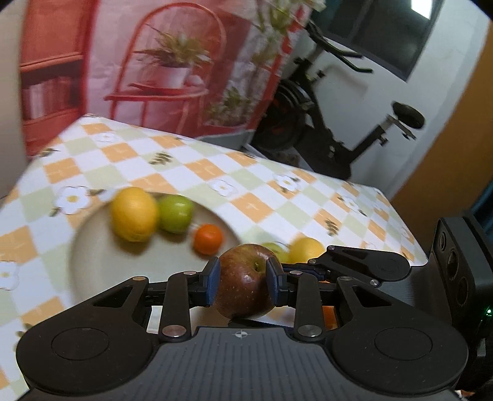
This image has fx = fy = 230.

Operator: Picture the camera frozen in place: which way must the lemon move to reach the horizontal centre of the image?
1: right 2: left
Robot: 1: right
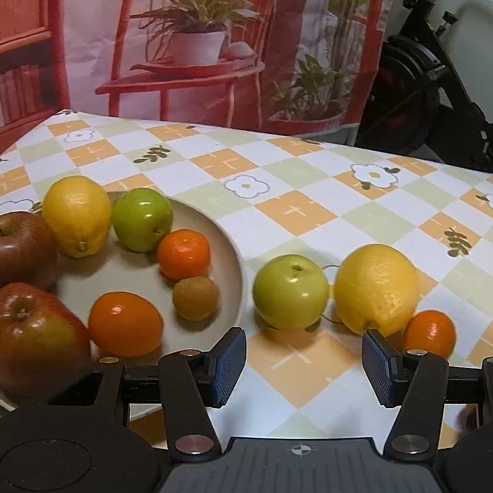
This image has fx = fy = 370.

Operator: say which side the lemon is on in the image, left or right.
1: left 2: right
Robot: 2: right
